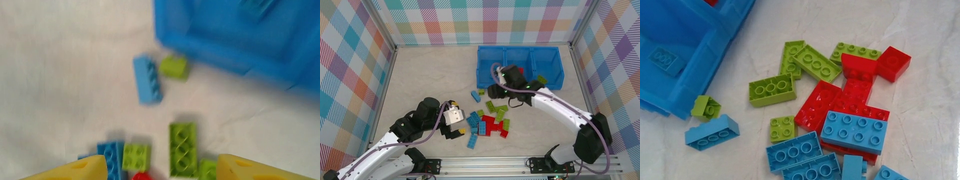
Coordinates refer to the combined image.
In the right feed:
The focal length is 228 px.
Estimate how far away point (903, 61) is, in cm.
27.5
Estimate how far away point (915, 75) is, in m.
0.289
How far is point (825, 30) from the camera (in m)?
0.357
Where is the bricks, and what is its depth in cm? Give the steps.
Pixel: (854, 132)
Edge pixels: (824, 124), (885, 138)
Size in the image = sqrt((885 - 824)**2 + (138 - 124)**2) = 63 px
Actual size ~ 6.3 cm
Distance from the camera = focal length * actual size / size in the image = 228 * 6.3 / 63 = 22.8 cm
